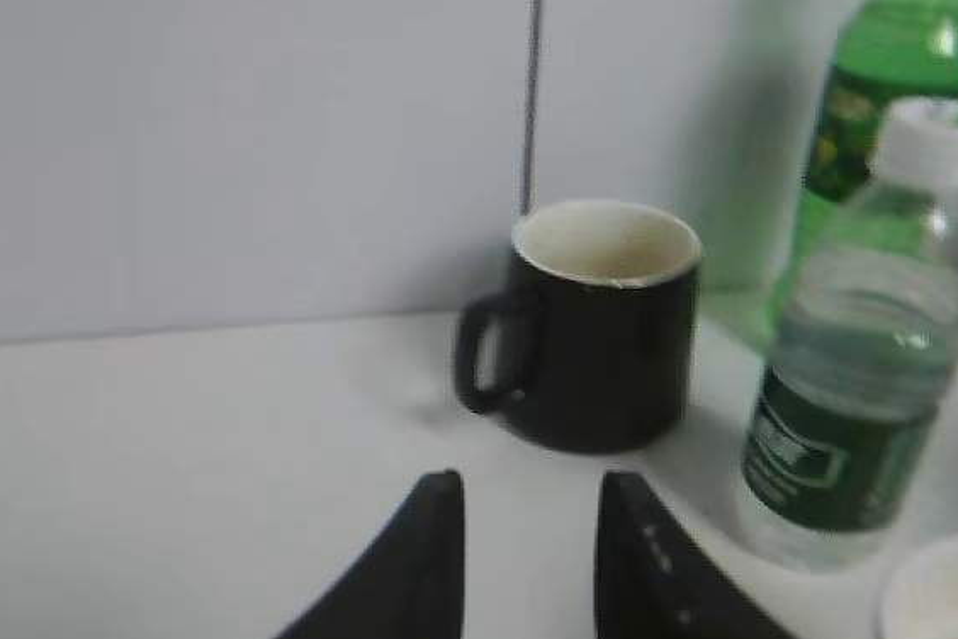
Report the distance the black mug at column 597, row 330 lies ahead of the fingertips along the gripper's heading. Give it in cm. Just the number.
=> 20.6
Does the black mug at column 597, row 330 lie left or right of the jaws?
=> right
